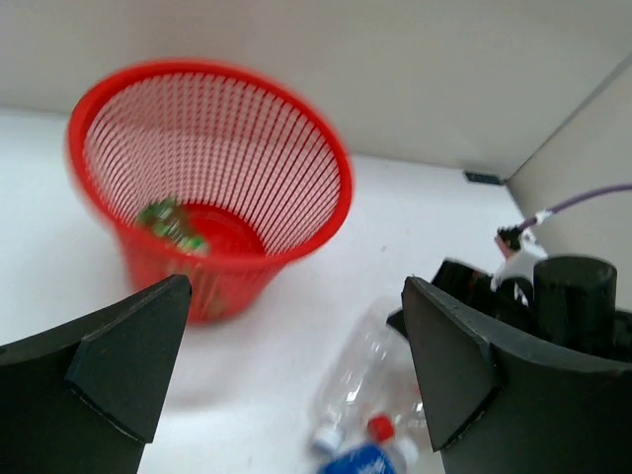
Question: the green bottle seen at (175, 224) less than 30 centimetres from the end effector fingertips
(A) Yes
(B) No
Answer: (B) No

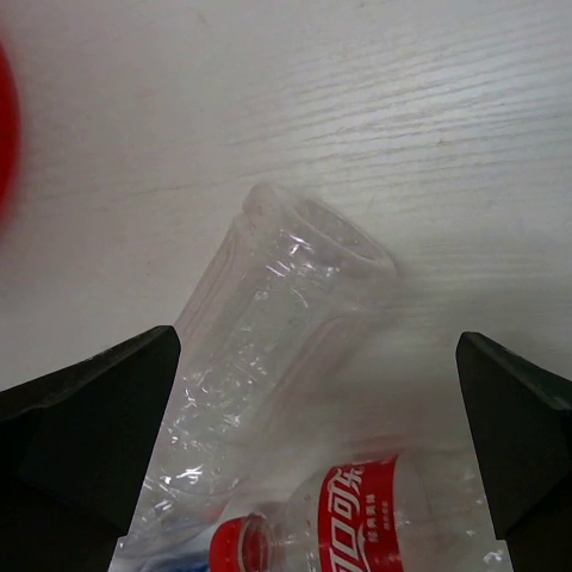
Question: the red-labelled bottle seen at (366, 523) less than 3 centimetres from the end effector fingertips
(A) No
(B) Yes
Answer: (A) No

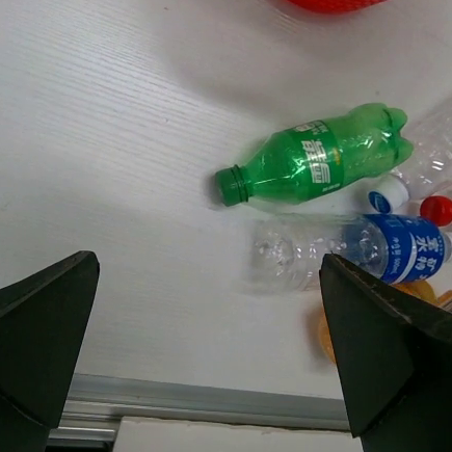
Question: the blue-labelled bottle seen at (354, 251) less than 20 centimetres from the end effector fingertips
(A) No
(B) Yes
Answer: (A) No

